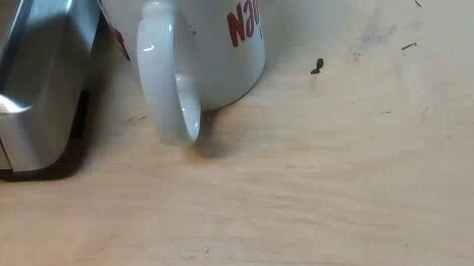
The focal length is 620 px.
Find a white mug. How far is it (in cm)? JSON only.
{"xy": [179, 4], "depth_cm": 28.8}
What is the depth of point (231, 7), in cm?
30.8
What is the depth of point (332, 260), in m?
0.299
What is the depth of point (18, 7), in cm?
33.3
